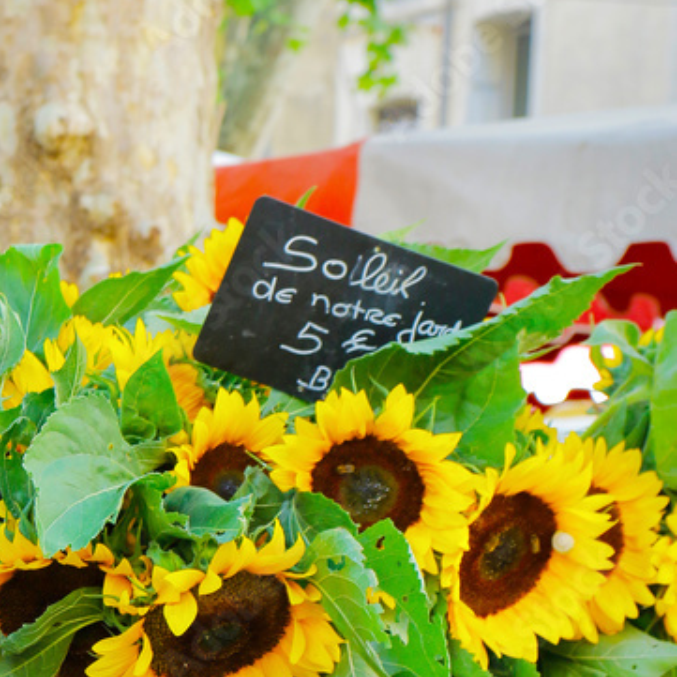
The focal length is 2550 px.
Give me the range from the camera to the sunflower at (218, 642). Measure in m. approximately 2.156 m
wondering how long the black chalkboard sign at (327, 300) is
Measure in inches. approximately 10.2 in
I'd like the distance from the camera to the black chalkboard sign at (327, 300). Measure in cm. approximately 230.5 cm
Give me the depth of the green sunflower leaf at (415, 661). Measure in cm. approximately 213.9 cm
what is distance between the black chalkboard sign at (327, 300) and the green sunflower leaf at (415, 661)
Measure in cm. approximately 36.9 cm
